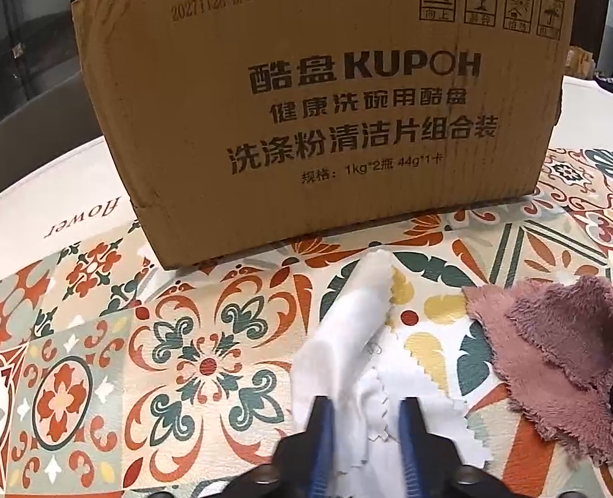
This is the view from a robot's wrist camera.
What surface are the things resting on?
A colourful, tile-patterned tablecloth
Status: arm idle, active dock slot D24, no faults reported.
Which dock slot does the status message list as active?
The active dock slot is D24.
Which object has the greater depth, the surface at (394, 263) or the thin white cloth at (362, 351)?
The farther one is the surface at (394, 263).
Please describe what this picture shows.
A gripper is positioned over a white cloth, with a pinkish fuzzy cloth to the right and a cardboard box with Chinese printing behind.
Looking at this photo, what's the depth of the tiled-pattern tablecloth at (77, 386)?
0.149 m from the camera.
